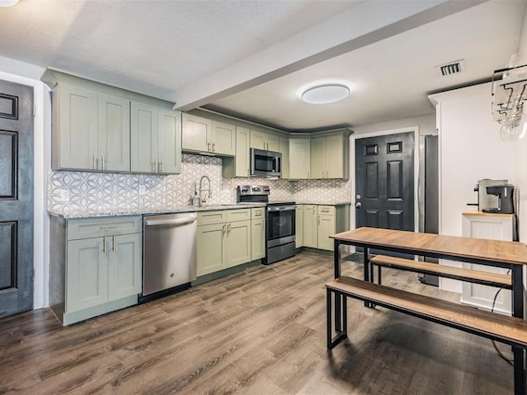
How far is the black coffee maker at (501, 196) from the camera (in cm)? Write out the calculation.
Endpoints: (482, 208), (514, 208)
True span ≈ 29.2 cm
Apparent span = 514 - 482 = 32 px
Focal length ≈ 270 px
Distance = focal length · true span / apparent span = 270 · 29.2 / 32 = 246.4 cm
